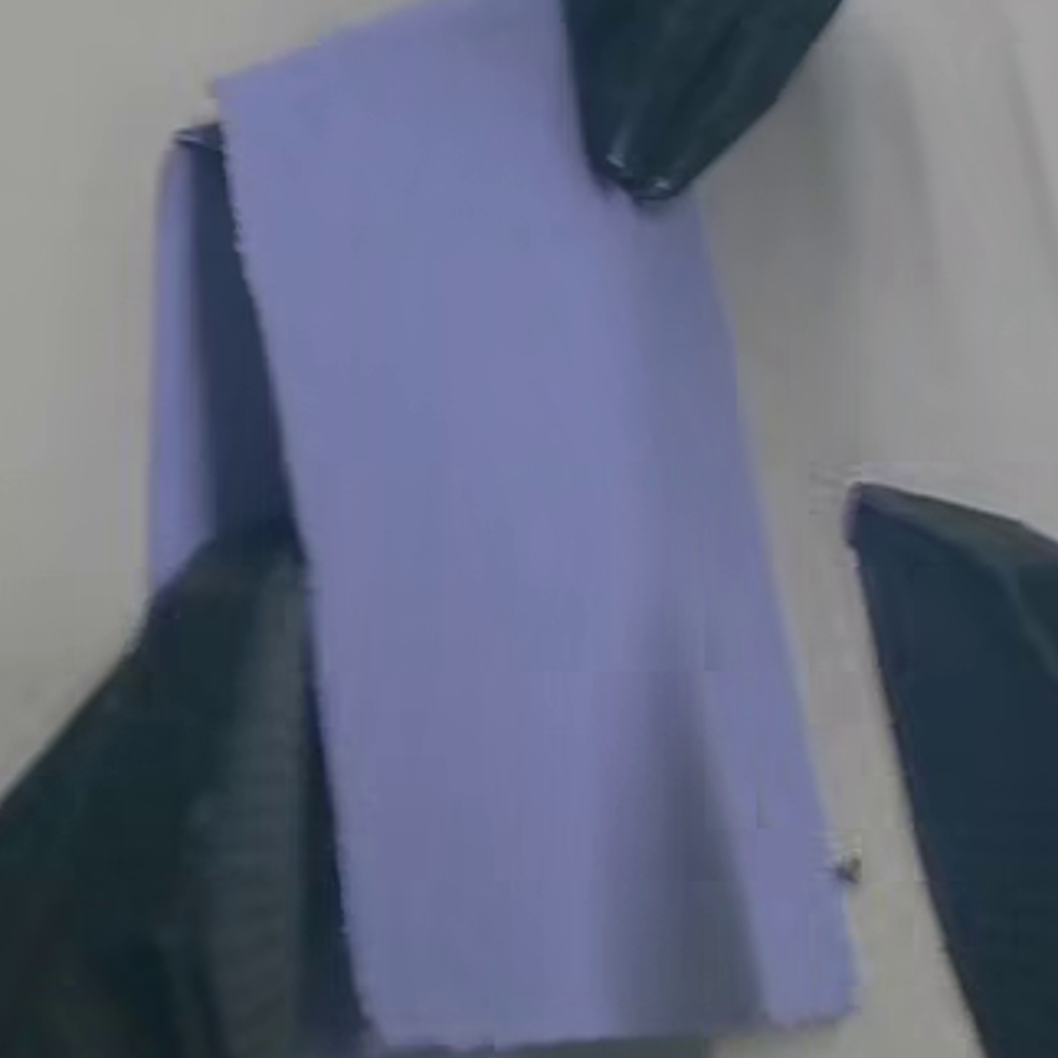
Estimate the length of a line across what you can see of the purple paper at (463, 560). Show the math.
True span ≈ 9.2 cm
Edges: (358, 32), (559, 1041)
Span in pixels = sqrt((559 - 358)^2 + (1041 - 32)^2) = 1029 px
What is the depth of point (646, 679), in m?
0.119
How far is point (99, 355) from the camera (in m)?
0.104
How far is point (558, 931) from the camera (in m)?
0.099
